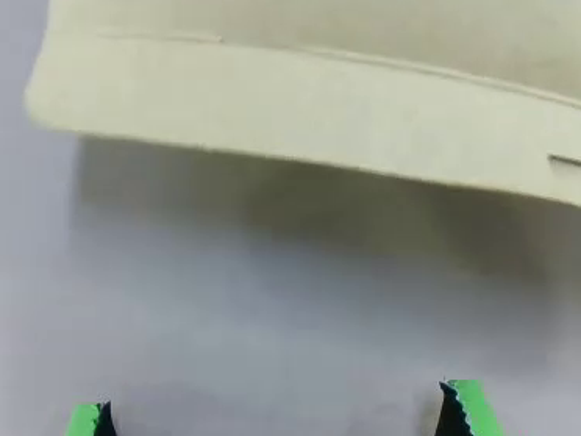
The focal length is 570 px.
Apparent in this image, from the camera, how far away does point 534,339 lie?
6.21 inches

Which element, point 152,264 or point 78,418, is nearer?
point 78,418

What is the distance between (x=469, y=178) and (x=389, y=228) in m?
0.055

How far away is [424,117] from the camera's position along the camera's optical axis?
0.108m

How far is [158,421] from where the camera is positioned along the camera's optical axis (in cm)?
14.2

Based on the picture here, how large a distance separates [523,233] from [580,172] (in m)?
0.060

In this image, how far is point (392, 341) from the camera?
15.3 cm

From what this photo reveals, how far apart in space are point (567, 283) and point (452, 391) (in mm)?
62

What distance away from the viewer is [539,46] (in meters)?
0.108

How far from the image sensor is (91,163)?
153 mm

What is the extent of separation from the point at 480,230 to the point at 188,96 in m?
0.098

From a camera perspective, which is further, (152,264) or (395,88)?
(152,264)

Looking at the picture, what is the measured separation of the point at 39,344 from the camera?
0.142 meters

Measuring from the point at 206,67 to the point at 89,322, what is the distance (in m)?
0.078

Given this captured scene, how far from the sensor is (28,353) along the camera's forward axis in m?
0.141

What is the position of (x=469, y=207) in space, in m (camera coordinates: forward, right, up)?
(0.163, 0.053, 0.004)

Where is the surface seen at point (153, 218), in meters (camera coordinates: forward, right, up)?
(0.152, -0.037, 0.000)

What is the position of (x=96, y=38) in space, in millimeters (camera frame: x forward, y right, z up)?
(106, -39, 37)

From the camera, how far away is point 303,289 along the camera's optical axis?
15.3 centimetres

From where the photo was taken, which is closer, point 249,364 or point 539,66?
point 539,66

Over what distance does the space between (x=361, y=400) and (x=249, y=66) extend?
9.3 centimetres
